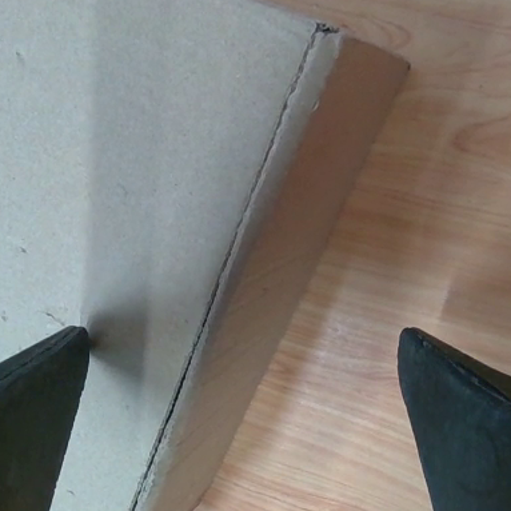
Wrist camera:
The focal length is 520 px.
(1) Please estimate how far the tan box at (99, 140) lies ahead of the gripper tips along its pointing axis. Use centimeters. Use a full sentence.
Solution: The axial distance from the jaws to the tan box is 2.9 cm.
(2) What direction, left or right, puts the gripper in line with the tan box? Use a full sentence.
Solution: Relative to the gripper, the tan box is on the left.
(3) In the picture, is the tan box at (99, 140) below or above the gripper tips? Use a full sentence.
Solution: The tan box at (99, 140) appears above the gripper tips in the picture.
